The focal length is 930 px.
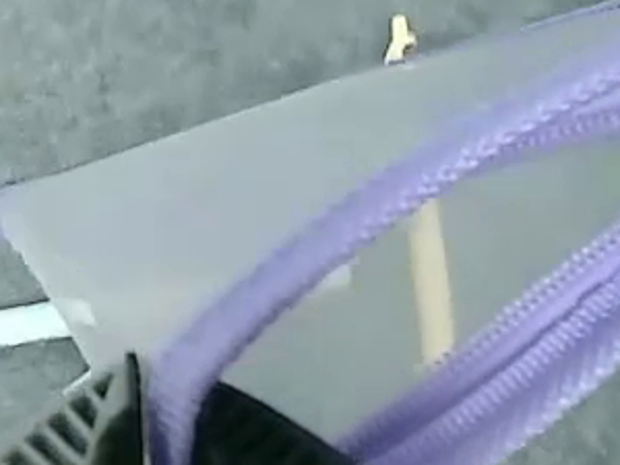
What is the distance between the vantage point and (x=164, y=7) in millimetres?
344

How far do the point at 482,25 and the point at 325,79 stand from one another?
0.062 meters

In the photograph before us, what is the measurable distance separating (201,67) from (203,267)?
0.093 metres

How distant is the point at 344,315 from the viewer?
0.980ft

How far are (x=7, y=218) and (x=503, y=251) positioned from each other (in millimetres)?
161

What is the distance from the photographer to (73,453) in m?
0.105

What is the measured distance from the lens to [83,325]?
10.96 inches

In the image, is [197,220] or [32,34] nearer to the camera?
[197,220]

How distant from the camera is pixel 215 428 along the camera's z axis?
0.114 meters

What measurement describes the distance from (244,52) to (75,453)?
24.9cm

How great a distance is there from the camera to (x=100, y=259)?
281 millimetres

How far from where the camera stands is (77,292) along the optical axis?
28.1cm

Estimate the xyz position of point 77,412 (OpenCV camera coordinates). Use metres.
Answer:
(-0.029, 0.023, 0.116)

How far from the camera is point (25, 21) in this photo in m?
0.339

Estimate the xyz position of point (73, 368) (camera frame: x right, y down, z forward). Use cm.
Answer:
(-7.4, 4.3, 28.8)

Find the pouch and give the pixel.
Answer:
(244,211)
